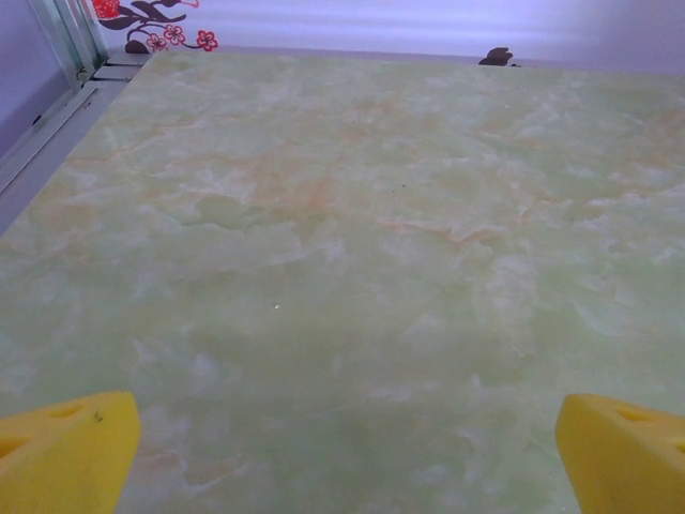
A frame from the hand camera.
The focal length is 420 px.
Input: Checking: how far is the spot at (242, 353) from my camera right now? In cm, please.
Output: Approximately 18.4 centimeters.
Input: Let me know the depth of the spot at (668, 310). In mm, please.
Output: About 204 millimeters.
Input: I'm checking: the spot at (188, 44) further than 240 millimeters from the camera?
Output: Yes.
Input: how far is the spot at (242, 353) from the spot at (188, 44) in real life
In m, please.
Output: My estimate is 0.359 meters.
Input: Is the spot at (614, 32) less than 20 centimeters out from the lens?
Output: No.
